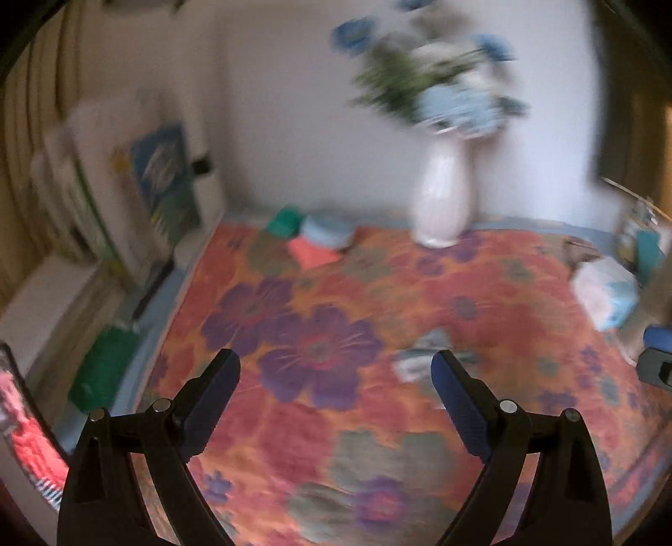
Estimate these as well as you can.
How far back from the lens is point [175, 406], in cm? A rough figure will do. Roughly 6cm from the viewpoint.
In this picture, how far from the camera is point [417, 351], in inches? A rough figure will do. That's 9in.
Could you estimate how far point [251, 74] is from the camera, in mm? Looks like 298mm.
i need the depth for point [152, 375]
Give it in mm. Roughly 205mm.
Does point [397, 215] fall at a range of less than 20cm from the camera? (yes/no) no
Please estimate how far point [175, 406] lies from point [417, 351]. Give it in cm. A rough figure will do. Close to 20cm.
